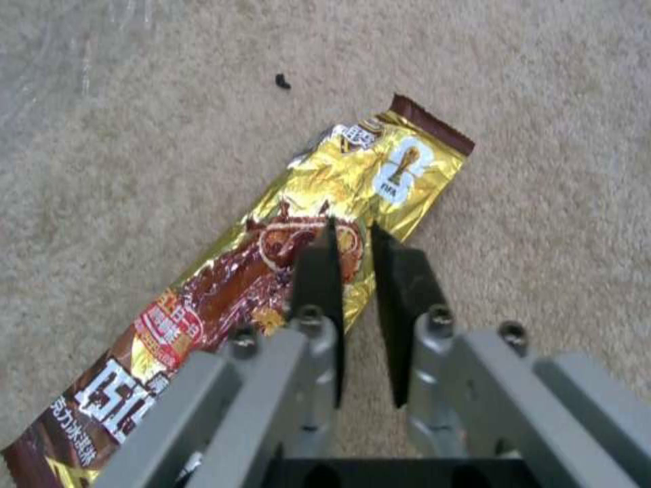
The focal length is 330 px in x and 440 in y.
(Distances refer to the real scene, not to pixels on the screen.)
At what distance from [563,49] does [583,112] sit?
4.0cm

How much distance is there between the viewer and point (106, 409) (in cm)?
12.7

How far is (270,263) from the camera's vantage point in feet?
0.487

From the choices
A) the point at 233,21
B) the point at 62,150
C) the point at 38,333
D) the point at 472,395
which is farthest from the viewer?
the point at 233,21

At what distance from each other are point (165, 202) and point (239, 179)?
37 millimetres

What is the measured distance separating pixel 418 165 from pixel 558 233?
8.4 cm

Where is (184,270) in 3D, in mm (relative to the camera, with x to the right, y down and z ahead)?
(-64, 9, 149)

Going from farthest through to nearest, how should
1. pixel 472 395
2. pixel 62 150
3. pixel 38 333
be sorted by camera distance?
1. pixel 62 150
2. pixel 38 333
3. pixel 472 395

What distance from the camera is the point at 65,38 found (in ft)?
0.618

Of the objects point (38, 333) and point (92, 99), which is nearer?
point (38, 333)

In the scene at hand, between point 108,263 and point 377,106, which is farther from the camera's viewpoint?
point 377,106

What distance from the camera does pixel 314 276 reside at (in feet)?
0.337

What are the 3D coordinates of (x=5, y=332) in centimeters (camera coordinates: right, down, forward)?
(-13.6, 2.8, 13.9)

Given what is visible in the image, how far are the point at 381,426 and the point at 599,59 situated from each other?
0.234m

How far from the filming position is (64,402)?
0.415 feet

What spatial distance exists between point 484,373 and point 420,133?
120mm

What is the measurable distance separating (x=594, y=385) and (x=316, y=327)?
0.195 feet

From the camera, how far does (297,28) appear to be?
20.5cm

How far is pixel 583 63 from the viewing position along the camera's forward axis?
0.717 feet

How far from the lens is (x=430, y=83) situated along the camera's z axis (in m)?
0.201

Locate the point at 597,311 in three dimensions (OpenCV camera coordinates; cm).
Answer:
(13.5, 2.5, 16.4)

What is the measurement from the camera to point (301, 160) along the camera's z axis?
172 millimetres

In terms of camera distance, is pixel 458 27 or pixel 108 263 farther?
pixel 458 27
